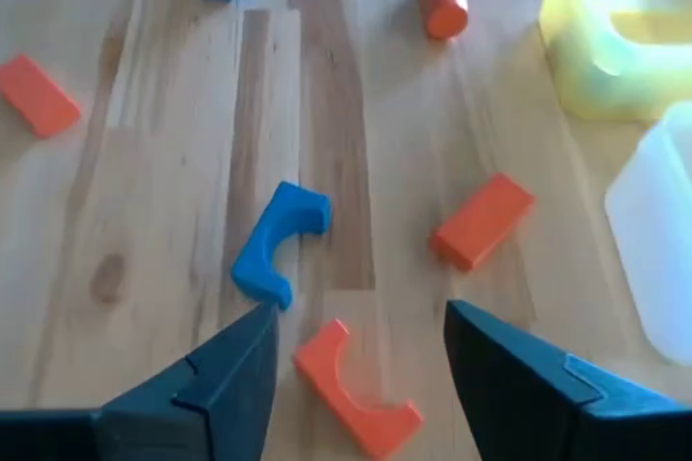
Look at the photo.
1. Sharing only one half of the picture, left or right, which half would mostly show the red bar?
Right
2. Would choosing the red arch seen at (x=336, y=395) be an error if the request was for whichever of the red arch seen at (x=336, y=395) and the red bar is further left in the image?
No
